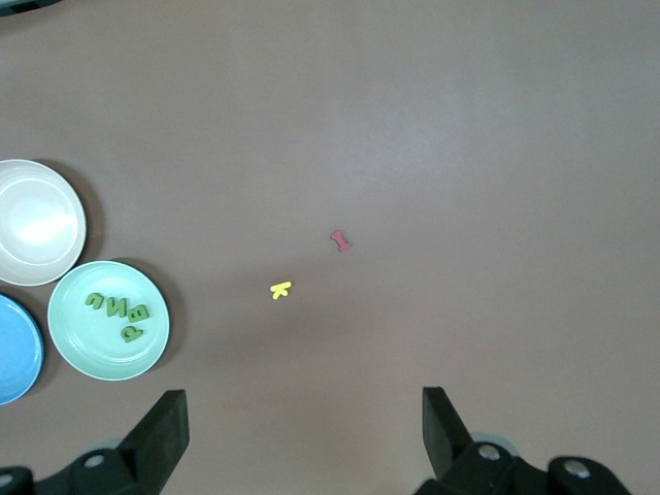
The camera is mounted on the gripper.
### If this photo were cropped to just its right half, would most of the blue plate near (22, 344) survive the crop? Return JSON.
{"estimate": "no"}

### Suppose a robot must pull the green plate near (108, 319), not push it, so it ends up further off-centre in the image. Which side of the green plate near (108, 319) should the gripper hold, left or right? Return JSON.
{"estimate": "left"}

